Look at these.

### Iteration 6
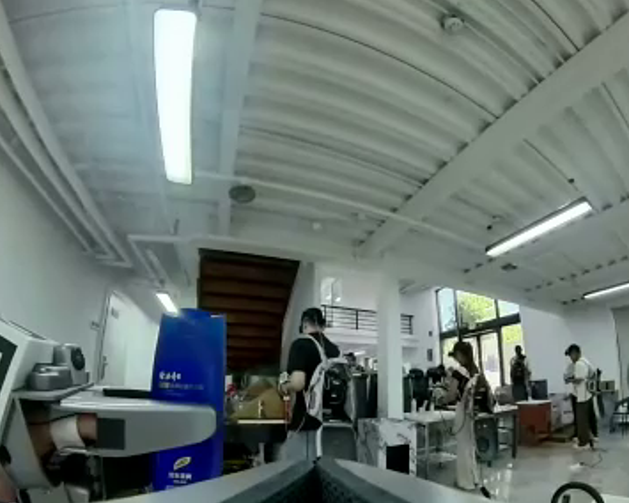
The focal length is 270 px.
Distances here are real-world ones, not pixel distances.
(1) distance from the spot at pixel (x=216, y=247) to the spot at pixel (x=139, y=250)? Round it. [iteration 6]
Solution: 0.9 meters.

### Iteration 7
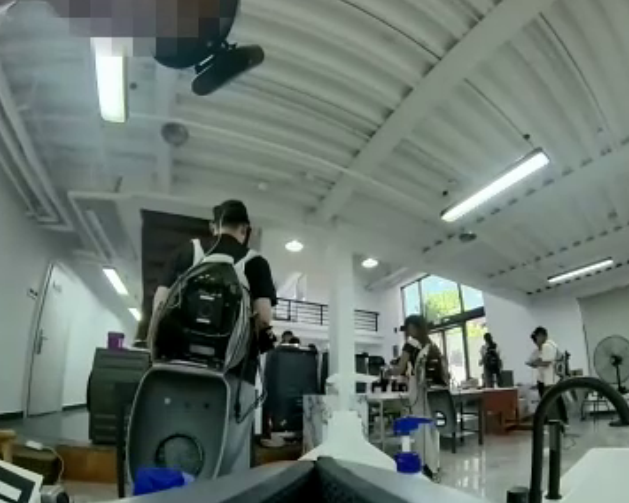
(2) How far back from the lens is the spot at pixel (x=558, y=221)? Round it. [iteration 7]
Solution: 2.9 meters.
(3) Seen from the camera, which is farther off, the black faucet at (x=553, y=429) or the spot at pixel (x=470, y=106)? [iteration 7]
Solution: The spot at pixel (x=470, y=106).
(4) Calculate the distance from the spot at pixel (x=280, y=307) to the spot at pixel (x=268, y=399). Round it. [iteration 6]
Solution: 1.5 meters.
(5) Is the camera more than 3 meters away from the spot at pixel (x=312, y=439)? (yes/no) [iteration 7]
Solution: No.
